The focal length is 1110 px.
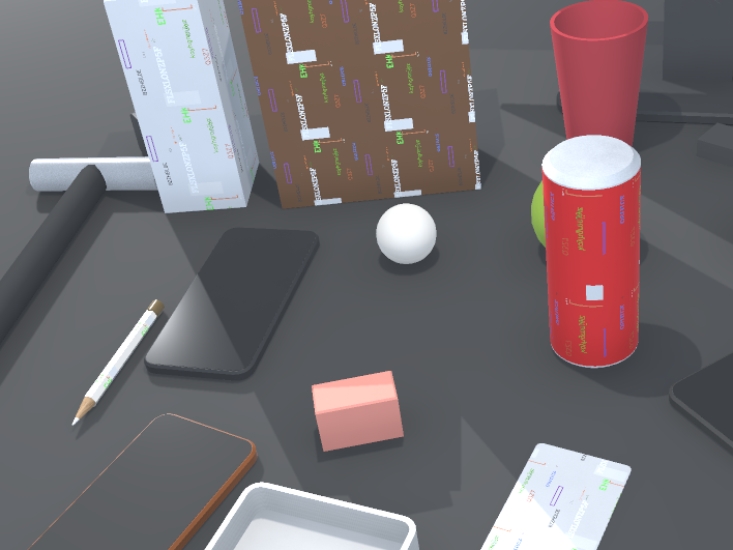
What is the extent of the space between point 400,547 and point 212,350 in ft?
0.675

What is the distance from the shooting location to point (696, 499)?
57.3 centimetres

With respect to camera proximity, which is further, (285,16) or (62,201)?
(62,201)

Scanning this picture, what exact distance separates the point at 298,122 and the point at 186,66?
3.49 inches

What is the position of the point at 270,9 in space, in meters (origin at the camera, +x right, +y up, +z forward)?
(-0.065, 0.181, 0.757)

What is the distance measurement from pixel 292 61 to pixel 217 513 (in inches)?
12.97

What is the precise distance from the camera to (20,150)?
99.2 cm

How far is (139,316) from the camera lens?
0.767m

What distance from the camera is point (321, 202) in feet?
2.785

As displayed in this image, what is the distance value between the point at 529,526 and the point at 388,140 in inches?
13.41

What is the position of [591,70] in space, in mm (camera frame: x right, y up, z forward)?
(161, 146, 792)

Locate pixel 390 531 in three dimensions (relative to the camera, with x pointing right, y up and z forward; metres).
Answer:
(0.013, -0.132, 0.570)

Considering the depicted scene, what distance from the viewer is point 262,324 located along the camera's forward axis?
728 millimetres

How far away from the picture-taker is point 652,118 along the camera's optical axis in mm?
880

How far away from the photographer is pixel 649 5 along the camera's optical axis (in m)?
1.058

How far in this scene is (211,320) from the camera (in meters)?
0.739

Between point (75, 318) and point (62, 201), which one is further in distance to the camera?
point (62, 201)

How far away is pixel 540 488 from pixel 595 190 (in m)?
0.162

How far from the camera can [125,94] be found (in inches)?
41.57

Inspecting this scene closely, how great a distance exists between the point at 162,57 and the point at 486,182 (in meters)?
0.257
